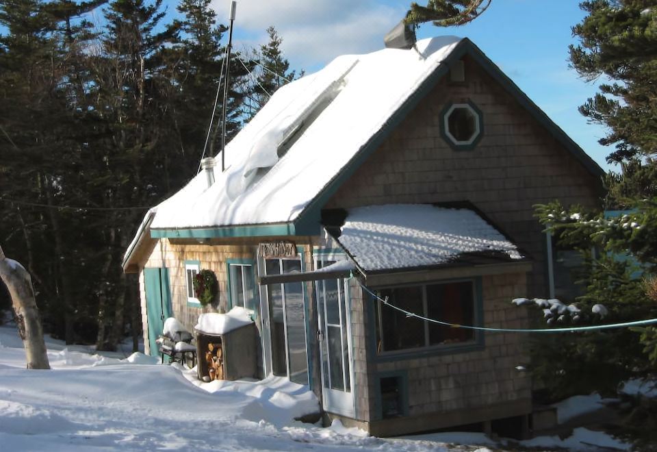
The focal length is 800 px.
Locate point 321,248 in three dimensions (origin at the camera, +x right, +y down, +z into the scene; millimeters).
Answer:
(-103, 318, 11508)

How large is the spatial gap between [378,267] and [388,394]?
194 centimetres

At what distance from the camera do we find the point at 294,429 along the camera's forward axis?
10.6 m

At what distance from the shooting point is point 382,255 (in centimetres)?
1066

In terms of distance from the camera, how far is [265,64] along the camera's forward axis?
145ft

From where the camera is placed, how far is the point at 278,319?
13133 mm

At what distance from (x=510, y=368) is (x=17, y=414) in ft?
22.1

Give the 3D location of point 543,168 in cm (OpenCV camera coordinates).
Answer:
(345, -93, 1294)

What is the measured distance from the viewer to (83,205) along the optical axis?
29.1 meters

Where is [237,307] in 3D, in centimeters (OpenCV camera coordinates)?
(-162, 144, 1426)

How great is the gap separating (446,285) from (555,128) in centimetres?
332

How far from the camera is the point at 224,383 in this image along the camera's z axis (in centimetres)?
1285

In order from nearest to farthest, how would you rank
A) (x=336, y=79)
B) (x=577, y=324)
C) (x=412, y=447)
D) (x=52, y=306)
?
(x=577, y=324) < (x=412, y=447) < (x=336, y=79) < (x=52, y=306)

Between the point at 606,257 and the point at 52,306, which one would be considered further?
the point at 52,306

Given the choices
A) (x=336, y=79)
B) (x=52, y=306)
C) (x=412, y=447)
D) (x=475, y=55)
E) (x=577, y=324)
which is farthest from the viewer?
(x=52, y=306)

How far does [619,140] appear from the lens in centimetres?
2083

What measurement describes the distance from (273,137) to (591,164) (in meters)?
5.44

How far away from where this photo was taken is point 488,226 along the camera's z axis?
11789 millimetres

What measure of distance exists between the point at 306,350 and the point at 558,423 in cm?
402

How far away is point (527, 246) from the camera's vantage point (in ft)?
42.0

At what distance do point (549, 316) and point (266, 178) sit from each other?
700cm

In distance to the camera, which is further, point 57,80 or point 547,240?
point 57,80

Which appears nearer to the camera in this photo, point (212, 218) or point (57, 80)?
point (212, 218)
